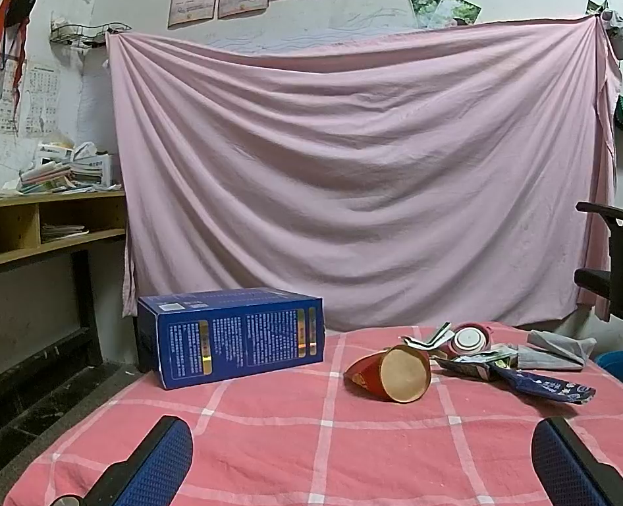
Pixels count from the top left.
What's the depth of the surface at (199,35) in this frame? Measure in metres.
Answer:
1.3 m.
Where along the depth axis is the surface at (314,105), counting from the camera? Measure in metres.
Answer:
1.2 m.
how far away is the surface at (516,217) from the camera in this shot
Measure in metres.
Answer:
1.2 m.
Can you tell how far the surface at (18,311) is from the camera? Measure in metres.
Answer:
1.1 m.
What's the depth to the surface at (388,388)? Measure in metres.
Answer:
0.3 m.
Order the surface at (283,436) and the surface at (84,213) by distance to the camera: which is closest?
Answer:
The surface at (283,436).
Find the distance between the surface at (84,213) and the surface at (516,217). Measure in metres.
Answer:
1.4 m.
